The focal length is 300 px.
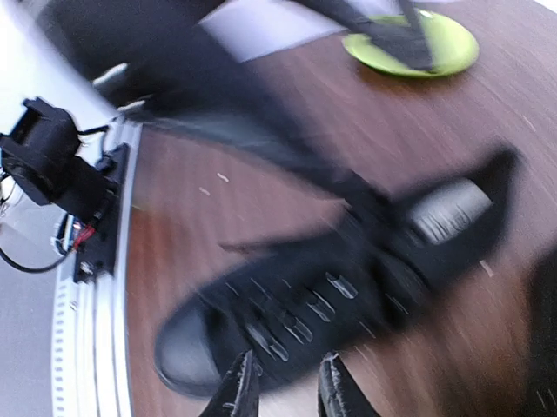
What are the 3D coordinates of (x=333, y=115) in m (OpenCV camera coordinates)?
(0.049, -0.088, 0.275)

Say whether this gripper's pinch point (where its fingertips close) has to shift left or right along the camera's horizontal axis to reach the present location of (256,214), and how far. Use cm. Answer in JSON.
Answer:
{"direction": "left", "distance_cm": 2.4}

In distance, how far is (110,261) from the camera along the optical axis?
0.269m

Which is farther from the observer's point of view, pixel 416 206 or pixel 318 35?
pixel 318 35

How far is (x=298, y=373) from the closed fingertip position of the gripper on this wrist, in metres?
0.060

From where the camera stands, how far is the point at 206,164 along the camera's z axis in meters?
0.299

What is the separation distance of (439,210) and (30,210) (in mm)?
636

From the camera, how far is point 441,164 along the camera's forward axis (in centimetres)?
21.1

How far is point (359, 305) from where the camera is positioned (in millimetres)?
132

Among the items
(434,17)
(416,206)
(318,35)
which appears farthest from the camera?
(318,35)

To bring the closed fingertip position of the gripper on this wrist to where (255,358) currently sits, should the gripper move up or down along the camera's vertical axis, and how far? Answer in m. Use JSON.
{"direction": "down", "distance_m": 0.025}

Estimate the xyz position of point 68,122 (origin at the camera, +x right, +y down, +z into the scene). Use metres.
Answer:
(-0.221, -0.087, 0.240)

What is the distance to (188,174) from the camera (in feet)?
0.987

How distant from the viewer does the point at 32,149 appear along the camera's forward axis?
0.204m

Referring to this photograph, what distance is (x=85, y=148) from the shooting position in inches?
17.43

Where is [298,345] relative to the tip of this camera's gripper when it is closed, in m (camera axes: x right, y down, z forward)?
(0.006, 0.016, 0.047)

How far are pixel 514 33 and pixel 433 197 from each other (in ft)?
1.109

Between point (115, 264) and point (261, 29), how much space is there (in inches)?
14.71

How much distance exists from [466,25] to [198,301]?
446 millimetres

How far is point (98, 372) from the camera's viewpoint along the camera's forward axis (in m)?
0.210

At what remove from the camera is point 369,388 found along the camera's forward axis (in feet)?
0.493

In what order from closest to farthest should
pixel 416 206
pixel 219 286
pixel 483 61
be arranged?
1. pixel 416 206
2. pixel 219 286
3. pixel 483 61

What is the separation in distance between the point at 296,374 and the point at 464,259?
10.5 centimetres

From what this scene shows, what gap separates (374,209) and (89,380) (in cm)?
29.3

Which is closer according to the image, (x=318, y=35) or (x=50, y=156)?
(x=50, y=156)

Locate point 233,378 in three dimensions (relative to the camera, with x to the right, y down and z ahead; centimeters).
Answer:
(-1.4, 4.8, 7.3)

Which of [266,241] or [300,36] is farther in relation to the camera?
[300,36]
